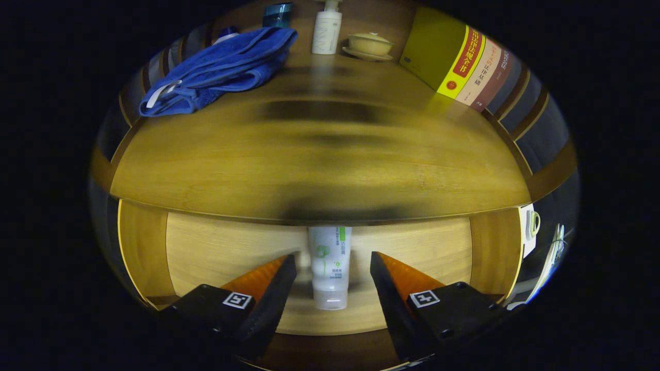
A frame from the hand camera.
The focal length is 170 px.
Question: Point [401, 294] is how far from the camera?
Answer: The z-distance from the camera to point [401, 294] is 0.076 meters.

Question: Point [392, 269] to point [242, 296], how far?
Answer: The vector from point [392, 269] to point [242, 296] has a length of 0.105 meters.

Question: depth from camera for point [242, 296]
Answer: In camera coordinates, point [242, 296] has a depth of 0.066 meters.

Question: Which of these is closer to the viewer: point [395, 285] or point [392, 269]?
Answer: Weighing point [395, 285] against point [392, 269] for camera distance, the nearer is point [395, 285].

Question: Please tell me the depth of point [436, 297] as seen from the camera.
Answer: The estimated depth of point [436, 297] from the camera is 0.061 meters.

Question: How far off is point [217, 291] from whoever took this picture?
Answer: Measured from the camera, point [217, 291] is 0.063 meters away.

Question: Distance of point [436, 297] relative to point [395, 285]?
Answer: The distance of point [395, 285] from point [436, 297] is about 0.032 meters.

